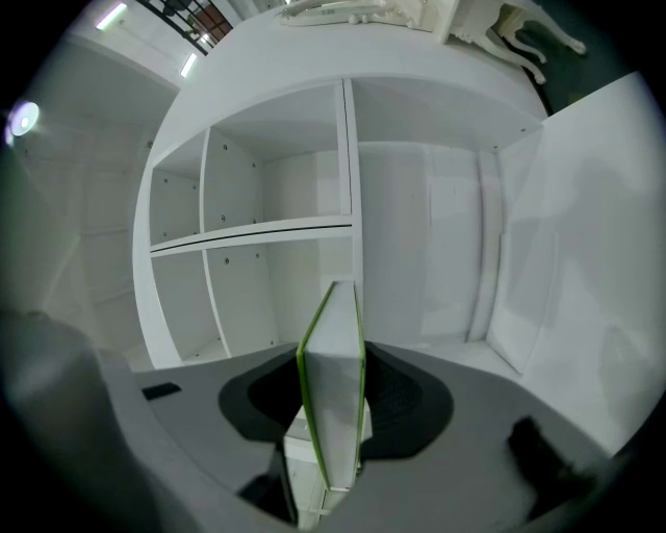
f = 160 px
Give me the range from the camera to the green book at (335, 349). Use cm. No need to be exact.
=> 6 centimeters
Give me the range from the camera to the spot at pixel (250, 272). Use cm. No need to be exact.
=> 43 centimeters
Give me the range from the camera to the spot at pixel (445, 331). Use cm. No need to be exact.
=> 48 centimeters
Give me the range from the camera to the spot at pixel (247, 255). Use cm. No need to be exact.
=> 41 centimeters
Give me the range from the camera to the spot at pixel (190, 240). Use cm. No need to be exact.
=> 28 centimeters
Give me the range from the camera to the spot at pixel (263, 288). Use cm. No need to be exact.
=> 49 centimeters
